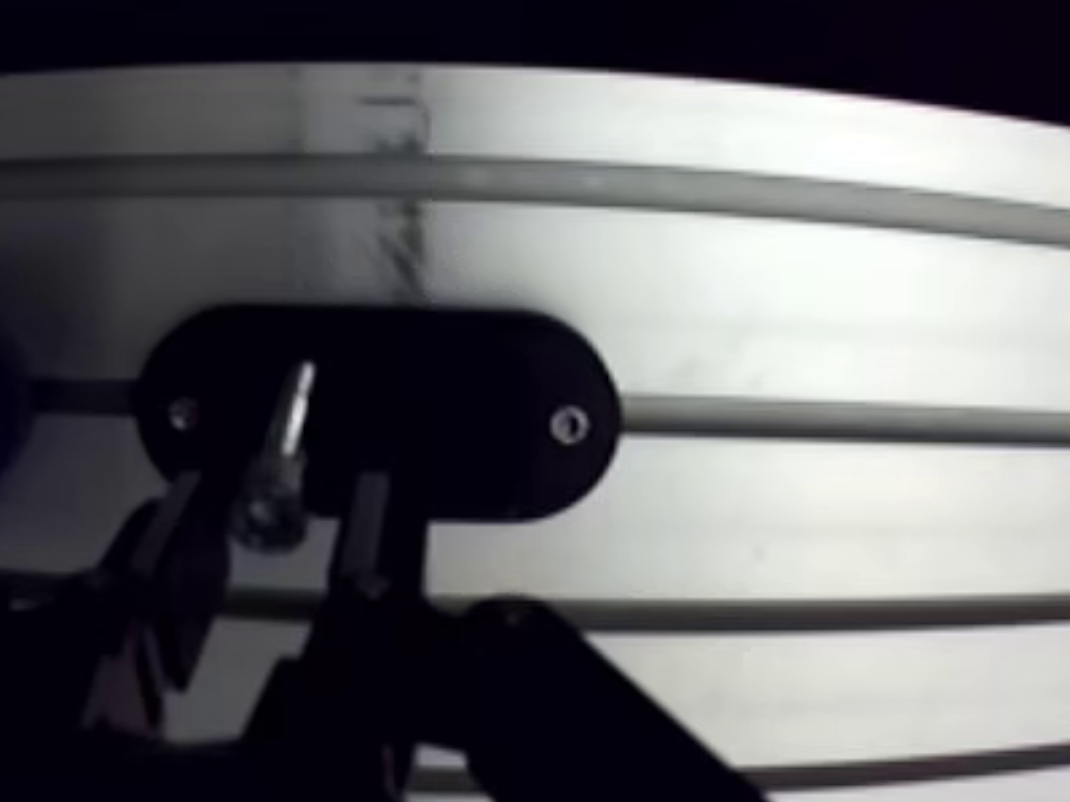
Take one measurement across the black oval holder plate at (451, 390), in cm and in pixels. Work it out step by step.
Real span ≈ 10.5 cm
Edges: (132, 401), (619, 422)
Span in pixels = sqrt((619 - 132)^2 + (422 - 401)^2) = 487 px
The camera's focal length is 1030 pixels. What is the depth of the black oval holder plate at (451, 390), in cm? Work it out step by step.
Depth = focal length * real span / span in pixels = 1030 * 10.5 / 487 = 22.2 cm
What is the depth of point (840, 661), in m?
0.244
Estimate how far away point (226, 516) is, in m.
0.175
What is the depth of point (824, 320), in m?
0.219
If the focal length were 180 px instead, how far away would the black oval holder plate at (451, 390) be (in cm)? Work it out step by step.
Depth = focal length * real span / span in pixels = 180 * 10.5 / 487 = 3.9 cm
